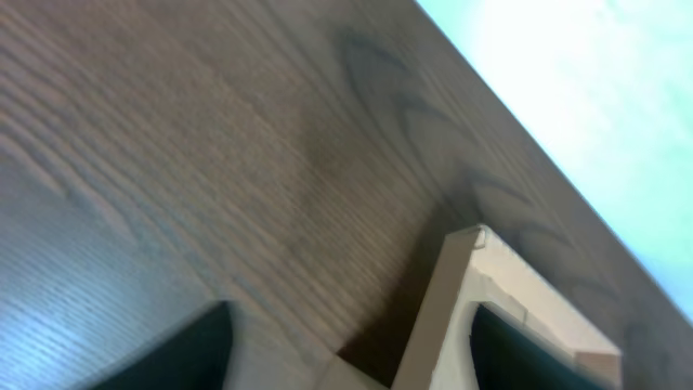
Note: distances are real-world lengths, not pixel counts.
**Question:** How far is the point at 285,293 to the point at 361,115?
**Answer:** 0.178 meters

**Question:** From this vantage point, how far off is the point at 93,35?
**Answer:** 0.257 meters

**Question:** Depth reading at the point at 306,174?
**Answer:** 0.315 meters

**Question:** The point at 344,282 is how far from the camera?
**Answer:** 0.323 meters

